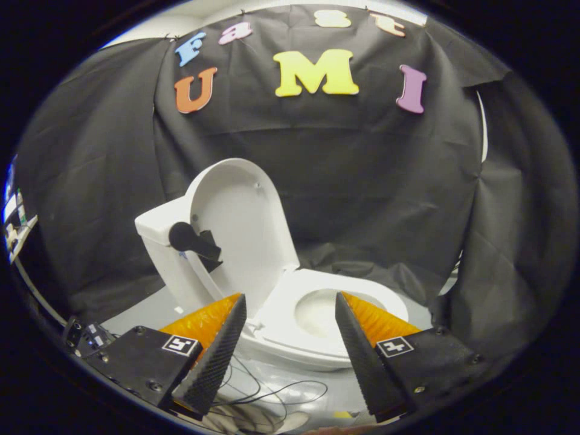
Work out how far the seat at (x=281, y=331) is from the camera's viewpoint. Round it. Spell it out.
thirty-seven centimetres
Now determine: the tank at (x=163, y=241) or the open bowl at (x=317, y=311), which is farther from the camera?
the open bowl
From this vantage point, how far off is the spot at pixel (x=404, y=196)? Round it. Spell it out.
eighty-five centimetres
Taking the spot at pixel (x=165, y=223) as the reference, how far behind it is the spot at pixel (x=453, y=171) in depth? Round it. Spell it out.
thirty-six centimetres
Compare the spot at pixel (x=426, y=231) with the spot at pixel (x=451, y=191): which one is closer to the camera?
the spot at pixel (x=451, y=191)
Tell me the distance between the camera and the spot at pixel (x=367, y=215). Round it. Spell it out.
ninety-eight centimetres
Work out how far the open bowl at (x=317, y=311) is from the tank at (x=163, y=241). Round it. Spell it out.
forty-nine centimetres
